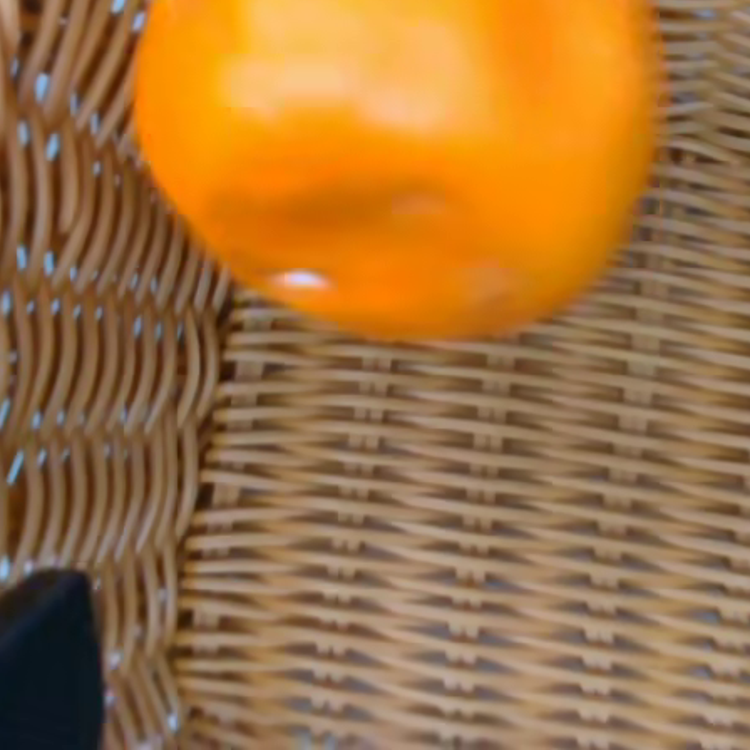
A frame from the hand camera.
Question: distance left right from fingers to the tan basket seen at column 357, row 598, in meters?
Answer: left by 0.02

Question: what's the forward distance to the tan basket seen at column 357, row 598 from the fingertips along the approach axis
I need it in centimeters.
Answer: 8

